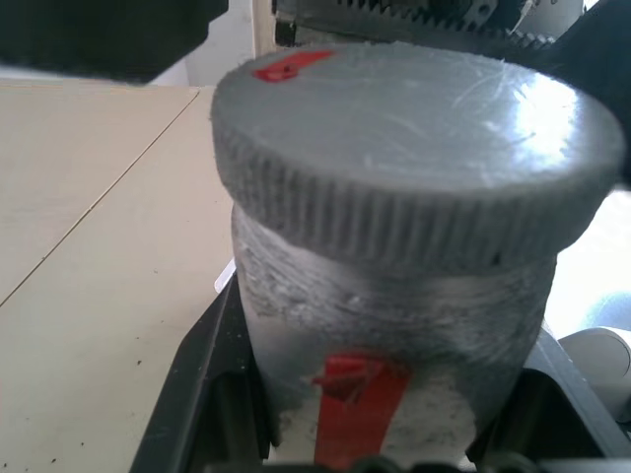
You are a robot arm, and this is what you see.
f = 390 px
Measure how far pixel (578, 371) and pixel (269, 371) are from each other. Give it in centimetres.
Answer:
5.0 cm.
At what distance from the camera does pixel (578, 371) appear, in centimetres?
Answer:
6.3 cm.
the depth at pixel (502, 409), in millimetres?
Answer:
64 mm.
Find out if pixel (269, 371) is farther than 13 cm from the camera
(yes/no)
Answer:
No.
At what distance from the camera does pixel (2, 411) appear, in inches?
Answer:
8.1 in.
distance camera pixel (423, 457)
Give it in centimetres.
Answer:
6.4 cm.
